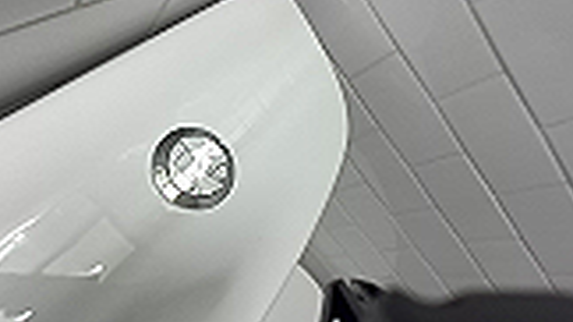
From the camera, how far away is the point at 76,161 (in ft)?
0.569

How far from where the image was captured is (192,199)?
20.8 centimetres

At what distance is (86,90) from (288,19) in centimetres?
20.8

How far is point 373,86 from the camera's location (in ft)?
1.311

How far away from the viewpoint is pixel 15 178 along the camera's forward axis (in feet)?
0.513

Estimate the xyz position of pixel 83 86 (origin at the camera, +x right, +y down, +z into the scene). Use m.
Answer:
(-0.120, -0.044, 0.187)

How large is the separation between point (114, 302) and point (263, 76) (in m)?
0.199

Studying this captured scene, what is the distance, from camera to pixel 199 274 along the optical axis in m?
0.196

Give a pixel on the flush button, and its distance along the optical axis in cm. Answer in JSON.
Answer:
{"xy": [192, 168], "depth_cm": 21.4}

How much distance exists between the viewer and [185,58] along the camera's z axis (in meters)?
0.235

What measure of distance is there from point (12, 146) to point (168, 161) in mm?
78

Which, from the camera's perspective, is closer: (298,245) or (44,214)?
(44,214)

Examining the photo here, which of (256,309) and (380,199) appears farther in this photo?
(380,199)

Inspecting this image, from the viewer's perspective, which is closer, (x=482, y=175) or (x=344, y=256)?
(x=482, y=175)

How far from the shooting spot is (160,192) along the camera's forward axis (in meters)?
0.197

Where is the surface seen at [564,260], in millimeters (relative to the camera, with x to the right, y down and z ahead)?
(369, 132, 416)

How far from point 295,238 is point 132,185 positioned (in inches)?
4.98

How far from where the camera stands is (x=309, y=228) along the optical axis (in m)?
0.265
